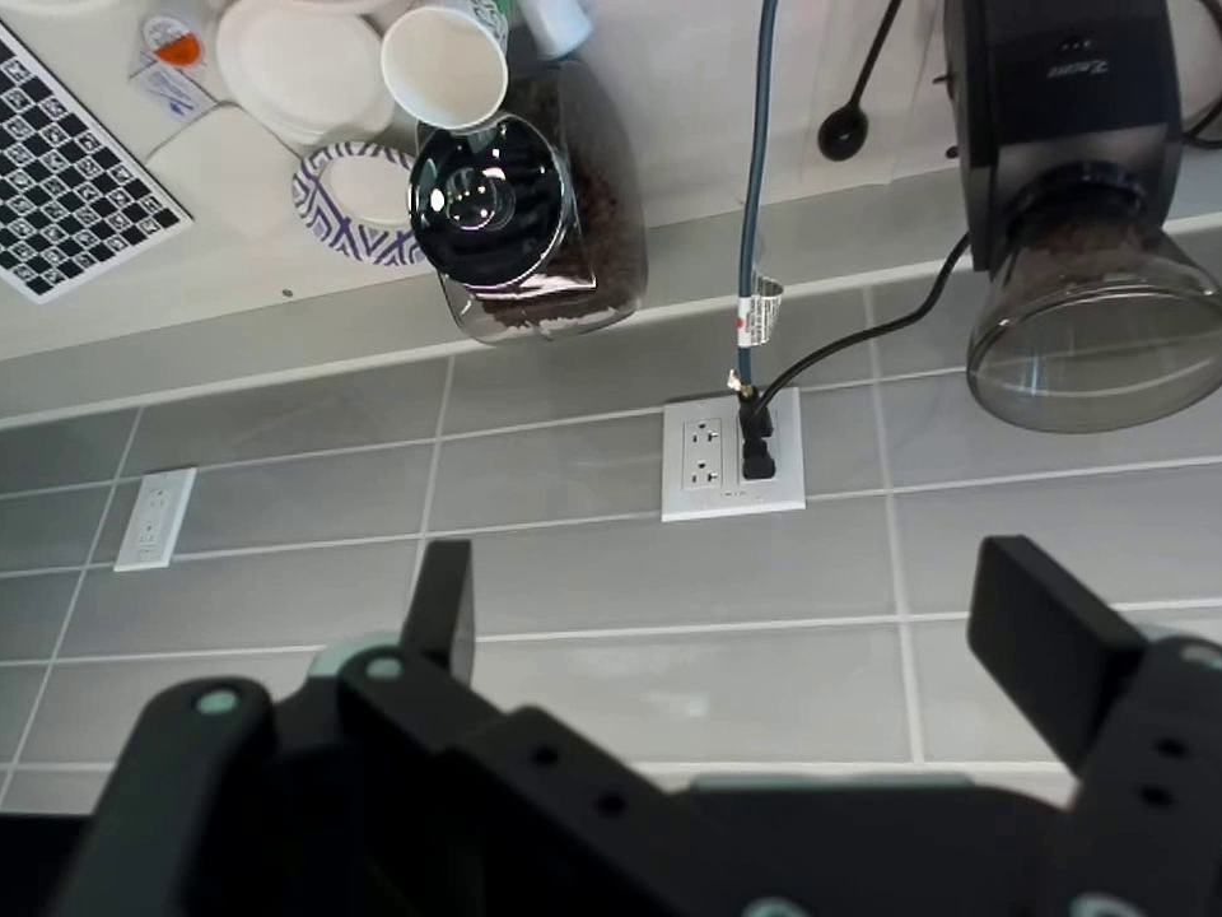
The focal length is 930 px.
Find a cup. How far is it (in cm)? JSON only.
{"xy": [448, 36], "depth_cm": 63.4}
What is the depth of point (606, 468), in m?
0.809
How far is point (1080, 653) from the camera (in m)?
0.128
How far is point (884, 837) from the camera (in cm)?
8.8
